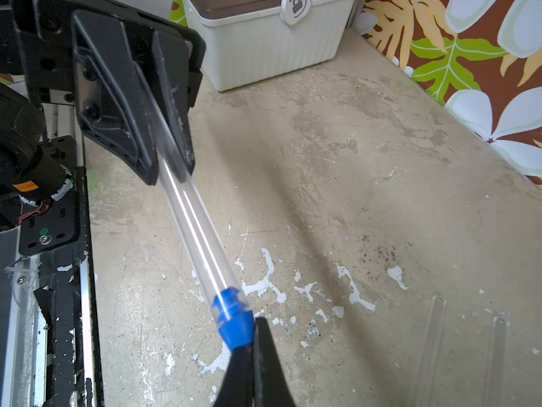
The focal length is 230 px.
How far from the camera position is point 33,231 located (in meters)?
0.286

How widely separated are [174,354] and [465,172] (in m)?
0.532

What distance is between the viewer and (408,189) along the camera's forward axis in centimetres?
40.5

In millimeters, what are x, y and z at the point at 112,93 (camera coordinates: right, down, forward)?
(-76, -49, 102)

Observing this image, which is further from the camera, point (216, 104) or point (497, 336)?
point (216, 104)

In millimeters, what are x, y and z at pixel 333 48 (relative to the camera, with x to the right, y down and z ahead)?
(138, -329, 534)

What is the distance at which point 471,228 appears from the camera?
0.382m

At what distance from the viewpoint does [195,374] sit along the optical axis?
24.7 centimetres

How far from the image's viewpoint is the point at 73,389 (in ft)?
0.738

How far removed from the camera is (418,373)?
278mm

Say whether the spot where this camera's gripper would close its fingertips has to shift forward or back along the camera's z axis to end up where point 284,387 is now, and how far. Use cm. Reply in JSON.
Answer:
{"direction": "back", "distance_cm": 3.2}

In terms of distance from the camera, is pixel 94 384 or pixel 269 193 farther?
pixel 269 193

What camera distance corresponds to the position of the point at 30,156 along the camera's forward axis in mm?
246

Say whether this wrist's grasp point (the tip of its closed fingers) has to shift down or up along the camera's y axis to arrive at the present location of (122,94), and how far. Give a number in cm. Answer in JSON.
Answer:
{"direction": "up", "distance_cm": 9.7}

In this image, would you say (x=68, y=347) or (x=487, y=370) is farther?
(x=487, y=370)

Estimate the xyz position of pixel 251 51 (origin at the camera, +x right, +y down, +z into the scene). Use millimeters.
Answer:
(-38, -270, 432)

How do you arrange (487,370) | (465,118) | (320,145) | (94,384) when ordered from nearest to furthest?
(94,384)
(487,370)
(320,145)
(465,118)

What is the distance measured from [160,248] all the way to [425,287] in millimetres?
364

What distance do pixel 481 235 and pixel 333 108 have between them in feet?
1.035

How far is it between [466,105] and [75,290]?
30.12 inches

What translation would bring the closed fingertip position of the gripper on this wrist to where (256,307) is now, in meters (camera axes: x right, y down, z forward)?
(-0.010, 0.072, 0.193)

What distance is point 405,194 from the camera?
40.0cm

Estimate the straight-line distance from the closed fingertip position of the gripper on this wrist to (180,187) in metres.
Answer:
0.065

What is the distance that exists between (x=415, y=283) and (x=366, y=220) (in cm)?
9.7

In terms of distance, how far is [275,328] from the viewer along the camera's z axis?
28.0cm

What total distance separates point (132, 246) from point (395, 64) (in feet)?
2.370

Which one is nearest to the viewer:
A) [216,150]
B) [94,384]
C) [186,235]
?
[186,235]
